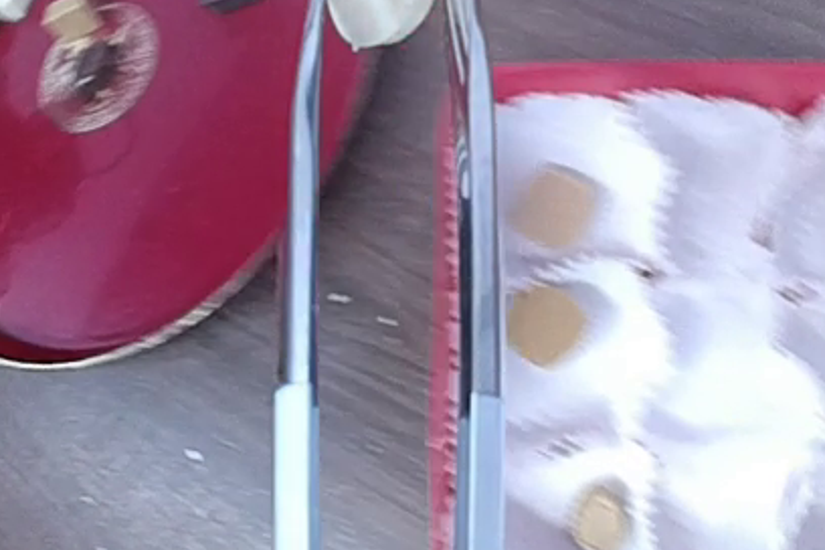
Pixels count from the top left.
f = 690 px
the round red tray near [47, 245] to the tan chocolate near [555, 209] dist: 23 centimeters
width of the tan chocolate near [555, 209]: 3 centimeters
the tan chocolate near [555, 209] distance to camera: 25 centimeters
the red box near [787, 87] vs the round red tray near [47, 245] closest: the red box
